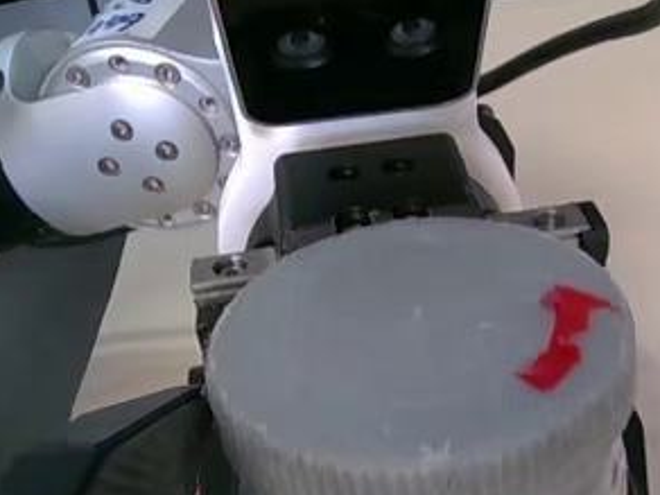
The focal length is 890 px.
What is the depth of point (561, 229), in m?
0.154
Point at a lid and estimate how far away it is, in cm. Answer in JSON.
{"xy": [423, 374], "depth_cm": 8.8}
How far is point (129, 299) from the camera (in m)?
0.388
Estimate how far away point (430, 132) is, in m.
0.167
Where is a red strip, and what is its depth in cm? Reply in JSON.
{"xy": [572, 306], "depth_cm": 9.5}
